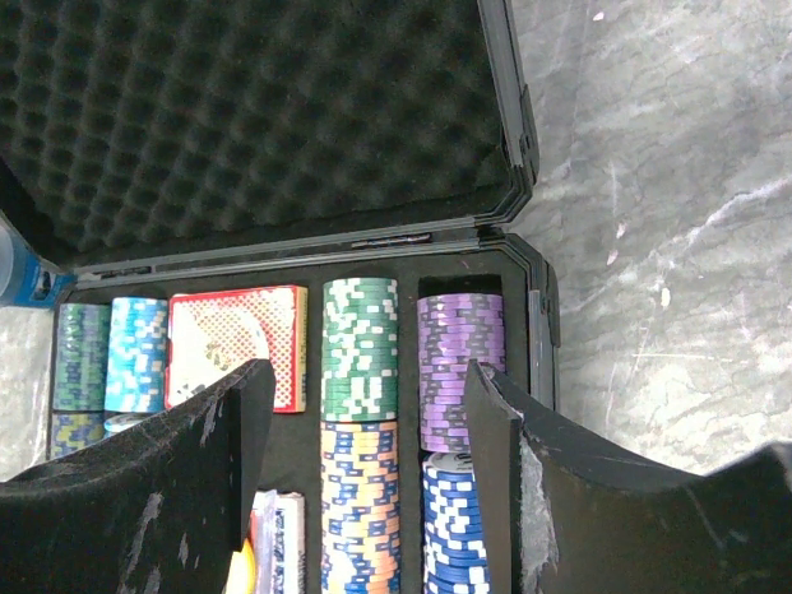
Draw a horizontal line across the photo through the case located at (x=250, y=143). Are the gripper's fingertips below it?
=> Yes.
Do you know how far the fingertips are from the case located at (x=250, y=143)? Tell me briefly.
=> 18.3 cm away.
